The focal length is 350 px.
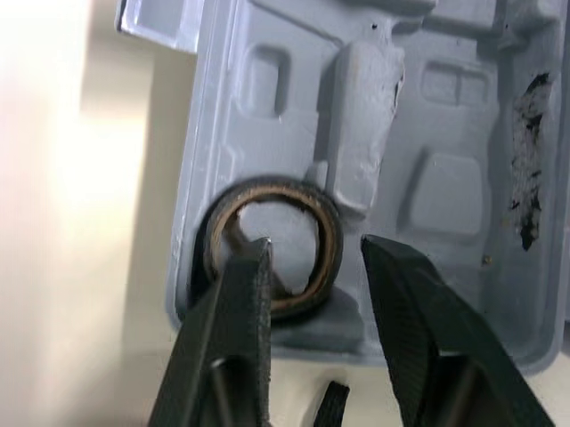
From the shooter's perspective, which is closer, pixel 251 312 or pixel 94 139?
pixel 251 312

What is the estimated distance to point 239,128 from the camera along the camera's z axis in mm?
105

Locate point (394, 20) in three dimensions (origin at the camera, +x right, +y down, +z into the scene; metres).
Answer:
(0.036, -0.065, 0.115)

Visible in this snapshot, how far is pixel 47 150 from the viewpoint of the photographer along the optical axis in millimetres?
104

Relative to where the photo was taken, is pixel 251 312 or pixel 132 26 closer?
pixel 251 312

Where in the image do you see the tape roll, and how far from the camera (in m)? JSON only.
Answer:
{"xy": [272, 188], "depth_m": 0.103}

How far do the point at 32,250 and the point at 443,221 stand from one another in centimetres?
12.7

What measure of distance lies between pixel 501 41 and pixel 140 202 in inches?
5.22

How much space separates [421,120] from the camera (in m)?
0.115

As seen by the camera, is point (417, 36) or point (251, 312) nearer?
point (251, 312)

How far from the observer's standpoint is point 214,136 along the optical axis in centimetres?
10.2

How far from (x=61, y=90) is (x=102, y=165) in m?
0.026

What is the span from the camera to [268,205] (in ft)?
0.337

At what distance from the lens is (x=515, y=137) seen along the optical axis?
118 mm

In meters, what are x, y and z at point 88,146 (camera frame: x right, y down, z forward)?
(-0.060, -0.021, 0.105)

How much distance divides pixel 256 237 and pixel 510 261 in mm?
84

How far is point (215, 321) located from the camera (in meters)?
0.064

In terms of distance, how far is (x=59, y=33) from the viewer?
0.105 m
